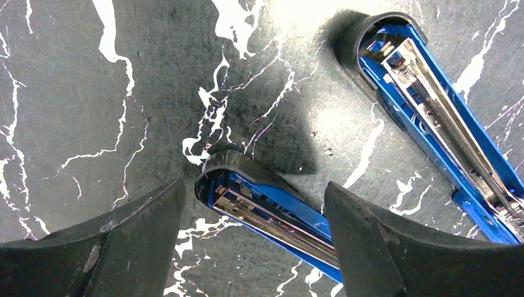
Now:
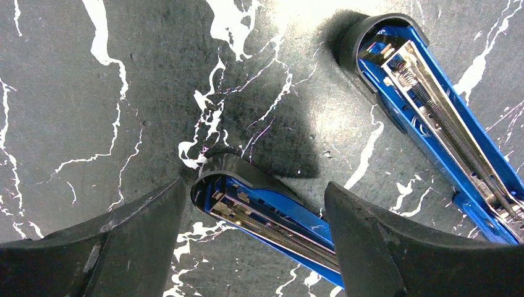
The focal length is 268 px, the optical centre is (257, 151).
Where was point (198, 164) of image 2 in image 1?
[202, 160]
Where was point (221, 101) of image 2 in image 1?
[225, 98]
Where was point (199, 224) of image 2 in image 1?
[202, 220]
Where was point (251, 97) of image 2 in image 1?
[254, 94]
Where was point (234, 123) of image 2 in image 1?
[237, 120]
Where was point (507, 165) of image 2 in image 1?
[505, 163]
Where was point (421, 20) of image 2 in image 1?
[420, 20]
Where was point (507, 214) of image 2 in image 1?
[505, 211]
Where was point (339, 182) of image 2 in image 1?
[340, 180]
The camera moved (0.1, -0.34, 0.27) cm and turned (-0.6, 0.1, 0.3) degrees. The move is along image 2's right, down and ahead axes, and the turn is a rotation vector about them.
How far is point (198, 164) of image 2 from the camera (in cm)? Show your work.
Same point in image 1: (202, 160)
Lens distortion: small
Corrected for the turn = (202, 160) rotated by (0.6, -0.1, -0.3) degrees = (202, 157)
Parallax in y = 157 - 164 = -7 px, too small to triangulate
Depth ≈ 14.8 cm
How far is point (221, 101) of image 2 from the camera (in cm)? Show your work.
Same point in image 1: (225, 98)
Lens distortion: small
Corrected for the turn = (225, 98) rotated by (0.6, -0.1, -0.3) degrees = (224, 95)
Parallax in y = 95 - 101 = -6 px, too small to triangulate
Depth ≈ 13.2 cm
